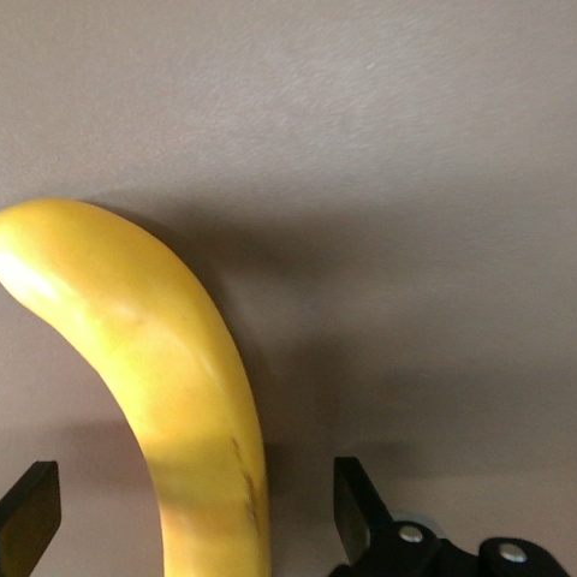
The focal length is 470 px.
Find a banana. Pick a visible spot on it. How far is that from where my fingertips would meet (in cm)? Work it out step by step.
Where the fingertips would meet: at (199, 469), depth ≈ 16.4 cm
Banana: at (165, 361), depth ≈ 12.2 cm
Forward = object depth − fingertip depth = 12.2 − 16.4 = -4.2 cm
Right of the fingertips ≈ -0.6 cm
Down from the fingertips ≈ -4.5 cm
Distance = √(forward² + right² + down²) = √((-4.2)² + (-0.6)² + (-4.5)²) = 6.2 cm
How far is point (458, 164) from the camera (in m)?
0.13
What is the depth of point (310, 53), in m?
0.13
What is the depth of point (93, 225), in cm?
12.6
